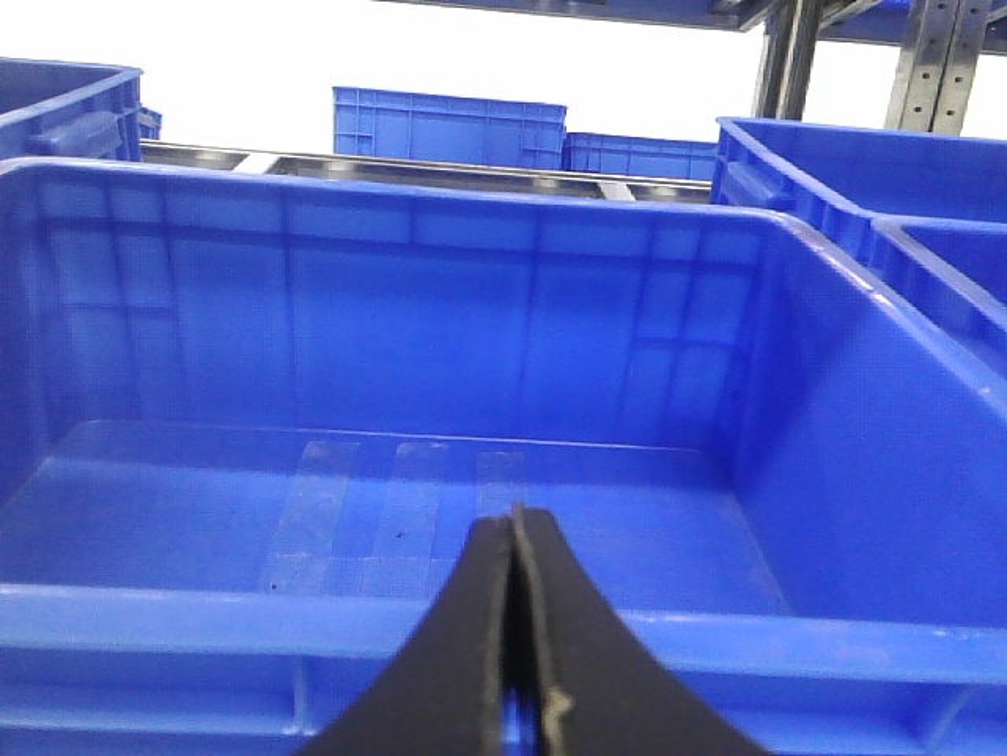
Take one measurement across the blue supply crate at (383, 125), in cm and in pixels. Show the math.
Physical size ≈ 42.2 cm
Opposite edges: (336, 119), (562, 138)
Size in the image = √((562 - 336)² + (138 - 119)²) = 227 px
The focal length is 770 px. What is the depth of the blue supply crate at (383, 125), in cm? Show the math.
Distance from the camera = focal length × physical size / size in the image = 770 × 42.2 / 227 = 143.1 cm
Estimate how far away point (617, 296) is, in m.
0.45
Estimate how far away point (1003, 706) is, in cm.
17.1
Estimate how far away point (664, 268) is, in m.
0.44
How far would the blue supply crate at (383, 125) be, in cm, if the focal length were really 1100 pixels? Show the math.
Distance from the camera = focal length × physical size / size in the image = 1100 × 42.2 / 227 = 204.5 cm
